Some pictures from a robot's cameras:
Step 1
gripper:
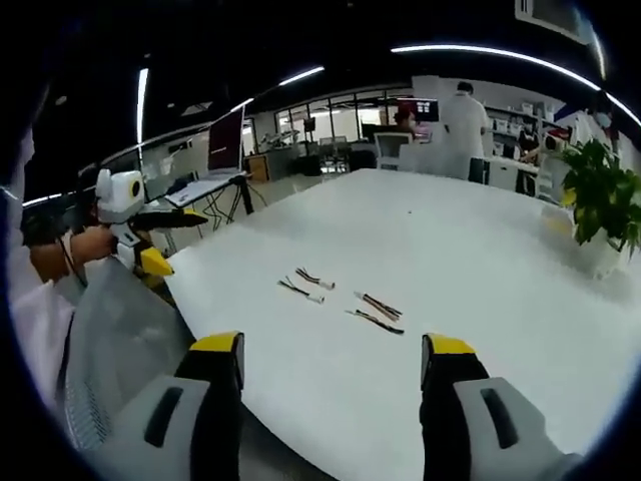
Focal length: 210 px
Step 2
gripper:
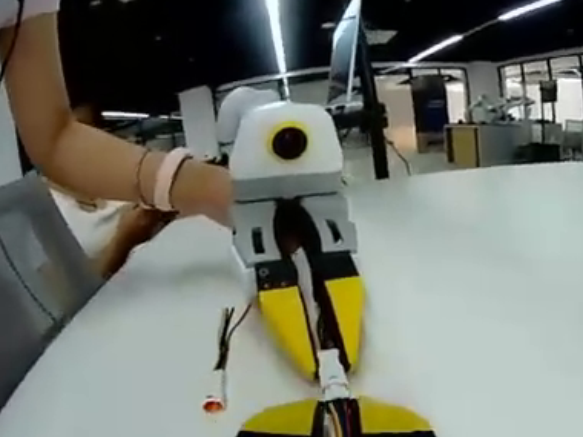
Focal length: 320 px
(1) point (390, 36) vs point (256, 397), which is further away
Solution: point (390, 36)
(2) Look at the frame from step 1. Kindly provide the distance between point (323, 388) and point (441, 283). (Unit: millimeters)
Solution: 254
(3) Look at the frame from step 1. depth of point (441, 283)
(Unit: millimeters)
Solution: 324
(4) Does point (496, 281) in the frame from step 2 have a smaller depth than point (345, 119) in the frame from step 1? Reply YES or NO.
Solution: YES
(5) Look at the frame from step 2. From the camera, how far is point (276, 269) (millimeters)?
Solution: 176
